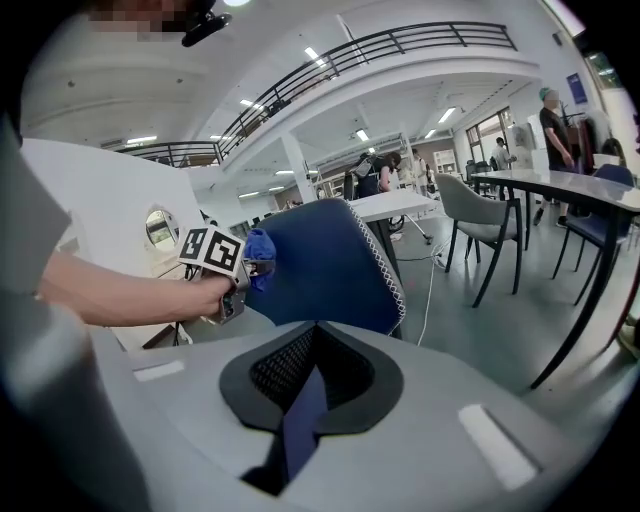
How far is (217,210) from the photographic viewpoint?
466.3 centimetres

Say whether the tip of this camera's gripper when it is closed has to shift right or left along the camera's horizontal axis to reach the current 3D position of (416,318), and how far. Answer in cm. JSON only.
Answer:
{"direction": "right", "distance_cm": 62.3}

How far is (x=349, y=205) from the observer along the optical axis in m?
0.297

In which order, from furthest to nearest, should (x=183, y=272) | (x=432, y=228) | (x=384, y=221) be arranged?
(x=432, y=228) > (x=183, y=272) > (x=384, y=221)

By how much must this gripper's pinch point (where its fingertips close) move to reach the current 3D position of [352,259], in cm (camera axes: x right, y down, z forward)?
(6.6, -3.9, 16.1)

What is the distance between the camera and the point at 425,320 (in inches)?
30.69

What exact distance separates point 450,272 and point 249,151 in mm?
4315

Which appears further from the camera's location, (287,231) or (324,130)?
(324,130)

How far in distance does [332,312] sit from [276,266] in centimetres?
17.5

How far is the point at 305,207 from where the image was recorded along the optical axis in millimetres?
336

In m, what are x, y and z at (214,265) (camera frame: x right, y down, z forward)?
(-0.159, 0.021, 0.202)

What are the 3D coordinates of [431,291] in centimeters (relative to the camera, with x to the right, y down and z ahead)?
(83.7, 29.7, 96.4)

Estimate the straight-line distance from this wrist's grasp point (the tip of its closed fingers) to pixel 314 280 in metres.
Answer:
0.205

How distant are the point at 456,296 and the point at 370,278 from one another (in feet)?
3.505

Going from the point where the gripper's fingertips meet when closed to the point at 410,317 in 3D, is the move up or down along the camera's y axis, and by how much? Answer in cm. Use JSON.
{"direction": "down", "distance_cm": 37.2}

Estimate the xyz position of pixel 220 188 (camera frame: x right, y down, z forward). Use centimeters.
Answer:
(-366.6, -234.9, 479.0)

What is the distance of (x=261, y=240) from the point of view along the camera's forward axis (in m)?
0.348

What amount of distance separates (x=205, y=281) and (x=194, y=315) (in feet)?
0.201

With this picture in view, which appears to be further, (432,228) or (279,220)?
(432,228)

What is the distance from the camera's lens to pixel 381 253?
236mm

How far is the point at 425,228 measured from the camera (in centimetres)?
205.2

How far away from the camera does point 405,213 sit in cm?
30.9

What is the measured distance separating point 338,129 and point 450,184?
13.687 ft

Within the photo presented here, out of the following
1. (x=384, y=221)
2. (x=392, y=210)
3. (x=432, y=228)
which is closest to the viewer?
(x=392, y=210)

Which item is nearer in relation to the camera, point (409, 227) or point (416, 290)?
point (416, 290)

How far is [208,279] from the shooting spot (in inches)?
8.45

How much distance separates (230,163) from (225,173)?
0.399 meters
